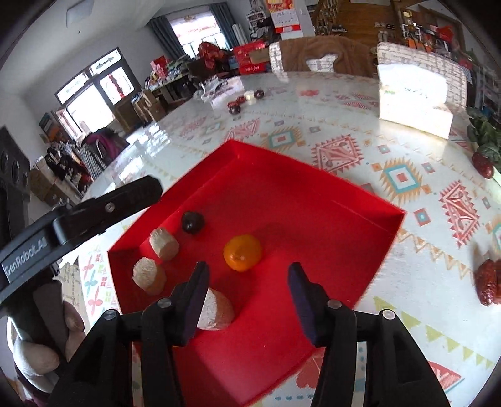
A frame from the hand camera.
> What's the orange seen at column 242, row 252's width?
around 3.2 cm
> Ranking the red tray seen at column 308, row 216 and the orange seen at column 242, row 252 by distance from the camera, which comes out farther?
the red tray
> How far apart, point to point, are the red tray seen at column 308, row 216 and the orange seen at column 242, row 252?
around 7.7 cm
